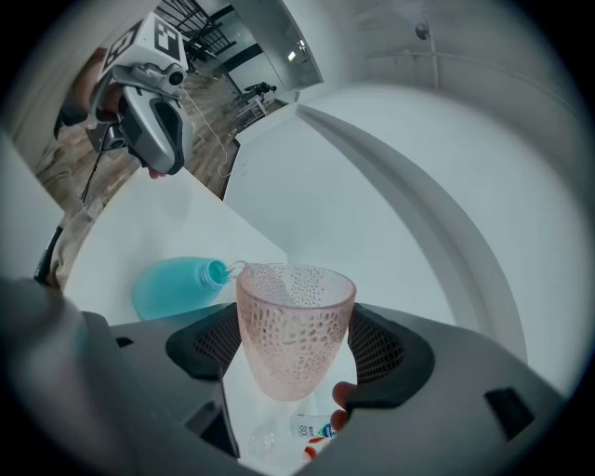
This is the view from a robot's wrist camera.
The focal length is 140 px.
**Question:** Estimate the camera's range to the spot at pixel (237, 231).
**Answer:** 0.398 meters

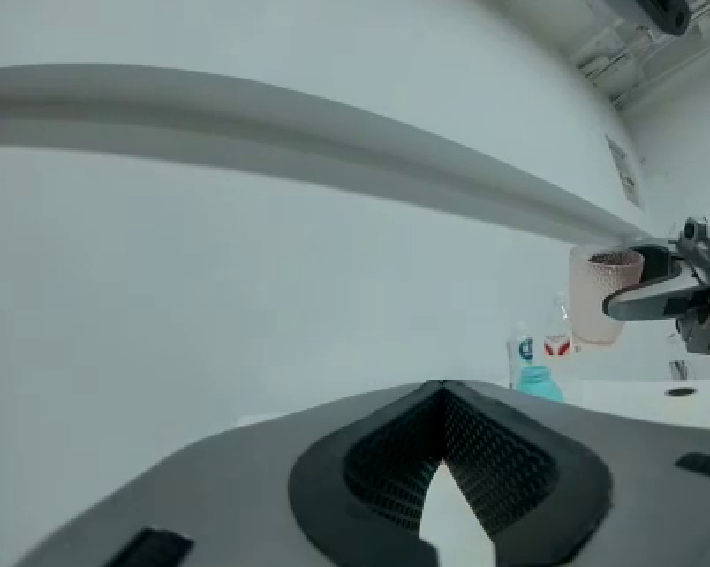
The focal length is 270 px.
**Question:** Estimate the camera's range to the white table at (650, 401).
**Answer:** 0.275 meters

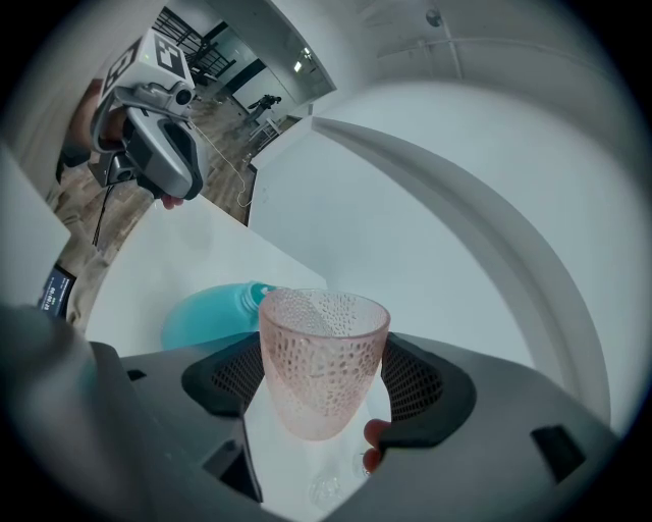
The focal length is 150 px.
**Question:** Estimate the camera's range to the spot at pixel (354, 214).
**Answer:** 0.854 meters

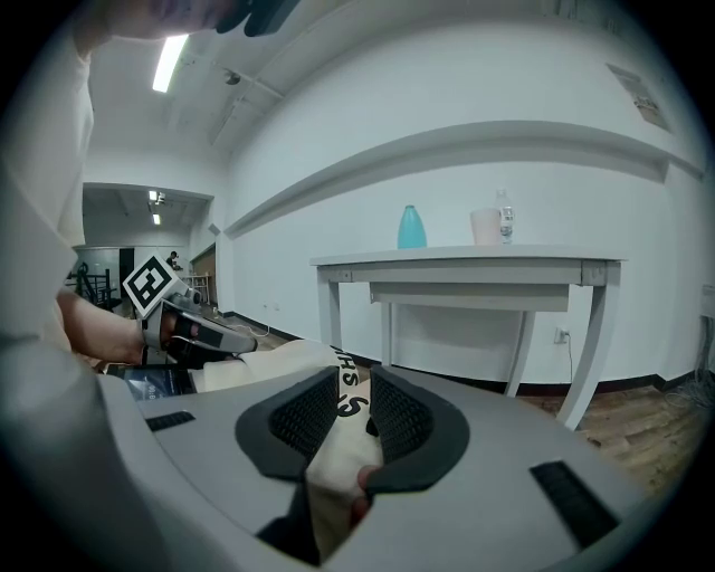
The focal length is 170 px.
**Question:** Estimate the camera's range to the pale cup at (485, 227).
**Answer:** 0.330 meters

